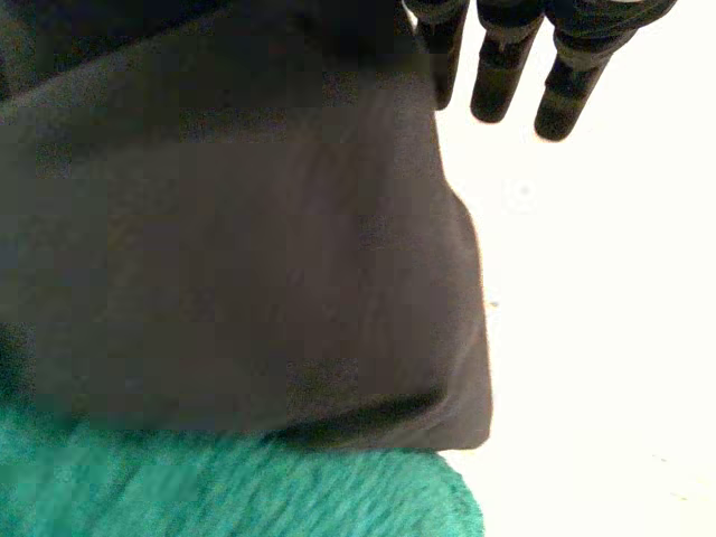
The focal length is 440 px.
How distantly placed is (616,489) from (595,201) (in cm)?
31.5

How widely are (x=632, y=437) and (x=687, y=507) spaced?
0.261ft

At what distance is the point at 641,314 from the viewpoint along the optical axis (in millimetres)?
485

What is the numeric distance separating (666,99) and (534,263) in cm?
26.1

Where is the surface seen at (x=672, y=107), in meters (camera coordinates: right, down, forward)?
(0.382, -0.188, 0.523)

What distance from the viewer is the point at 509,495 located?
0.467 m

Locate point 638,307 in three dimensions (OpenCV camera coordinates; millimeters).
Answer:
(317, 47, 487)

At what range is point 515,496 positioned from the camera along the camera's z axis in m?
0.467

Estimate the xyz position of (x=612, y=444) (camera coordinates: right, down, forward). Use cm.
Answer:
(27.5, 19.2, 46.5)

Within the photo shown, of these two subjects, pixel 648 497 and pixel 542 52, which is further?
pixel 542 52

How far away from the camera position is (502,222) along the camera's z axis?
52.2 centimetres

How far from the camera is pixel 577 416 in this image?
0.474 meters

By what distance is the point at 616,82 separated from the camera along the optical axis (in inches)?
21.16

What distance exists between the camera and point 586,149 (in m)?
0.527

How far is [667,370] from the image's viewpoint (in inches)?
18.58

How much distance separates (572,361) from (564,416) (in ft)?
0.196

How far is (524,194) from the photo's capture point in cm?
52.6

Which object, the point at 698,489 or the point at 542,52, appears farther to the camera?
the point at 542,52

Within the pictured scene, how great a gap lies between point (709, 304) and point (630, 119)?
232mm

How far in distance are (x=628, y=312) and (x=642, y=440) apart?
5.32 inches
